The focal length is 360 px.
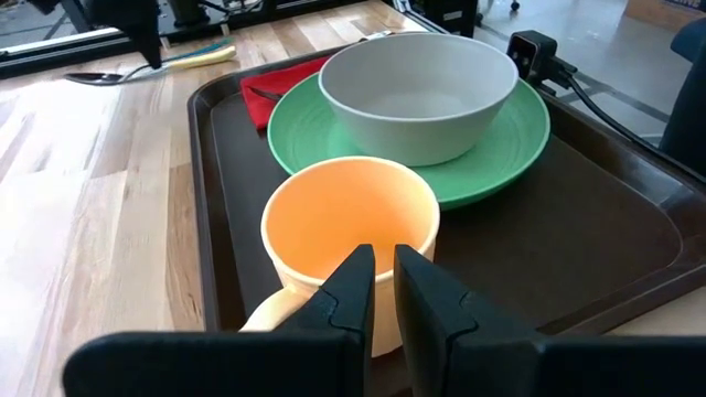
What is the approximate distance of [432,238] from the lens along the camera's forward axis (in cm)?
16.1

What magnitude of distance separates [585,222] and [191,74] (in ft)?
1.818

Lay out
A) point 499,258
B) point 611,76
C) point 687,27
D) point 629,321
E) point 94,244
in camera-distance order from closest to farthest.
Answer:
point 629,321
point 499,258
point 94,244
point 687,27
point 611,76

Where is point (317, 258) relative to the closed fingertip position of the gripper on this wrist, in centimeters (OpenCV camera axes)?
(-3.4, 1.7, 11.6)

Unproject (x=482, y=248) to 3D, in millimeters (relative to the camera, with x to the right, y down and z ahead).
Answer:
(94, 35, 265)

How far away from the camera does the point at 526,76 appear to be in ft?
1.358

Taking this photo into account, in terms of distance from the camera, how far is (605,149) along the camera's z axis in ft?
1.018

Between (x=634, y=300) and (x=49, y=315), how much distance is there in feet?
1.286

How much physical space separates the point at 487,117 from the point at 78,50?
72.7 cm

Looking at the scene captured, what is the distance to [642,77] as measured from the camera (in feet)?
6.989

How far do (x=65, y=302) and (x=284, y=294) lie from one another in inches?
8.55

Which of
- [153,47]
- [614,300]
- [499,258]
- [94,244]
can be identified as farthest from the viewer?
[153,47]

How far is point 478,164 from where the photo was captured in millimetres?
318

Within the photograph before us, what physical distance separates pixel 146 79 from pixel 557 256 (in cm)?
60.3

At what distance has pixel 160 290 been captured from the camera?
0.266 m

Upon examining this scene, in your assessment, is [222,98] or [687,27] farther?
[687,27]

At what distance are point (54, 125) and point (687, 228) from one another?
2.267 ft

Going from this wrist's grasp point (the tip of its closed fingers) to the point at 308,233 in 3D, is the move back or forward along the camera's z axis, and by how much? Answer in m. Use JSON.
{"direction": "forward", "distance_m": 0.103}

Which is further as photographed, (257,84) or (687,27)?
(687,27)

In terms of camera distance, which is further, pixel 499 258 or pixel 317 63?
pixel 317 63

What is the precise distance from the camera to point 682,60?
87.66 inches

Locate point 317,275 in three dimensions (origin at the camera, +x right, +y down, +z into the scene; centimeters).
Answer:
(-2.4, 4.7, 22.8)

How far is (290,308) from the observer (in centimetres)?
15.8

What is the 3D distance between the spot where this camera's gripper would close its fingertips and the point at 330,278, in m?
0.032

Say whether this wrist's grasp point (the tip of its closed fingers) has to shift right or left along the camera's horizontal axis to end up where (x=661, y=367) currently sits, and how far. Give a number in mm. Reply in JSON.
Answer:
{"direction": "right", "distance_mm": 21}

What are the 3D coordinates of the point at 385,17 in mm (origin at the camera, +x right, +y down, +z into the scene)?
(55, -338, 651)

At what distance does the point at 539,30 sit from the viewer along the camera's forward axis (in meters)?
2.788
